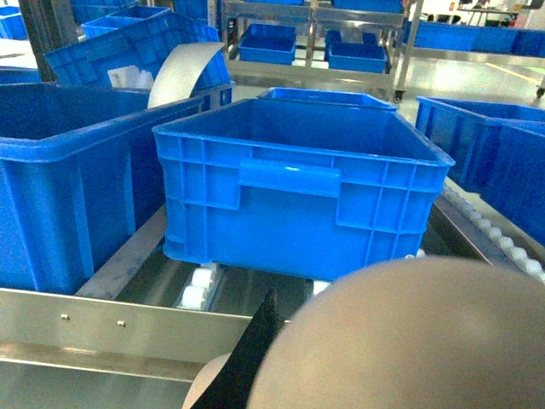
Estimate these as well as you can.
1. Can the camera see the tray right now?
Yes
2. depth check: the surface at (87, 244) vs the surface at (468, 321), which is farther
The surface at (87, 244)
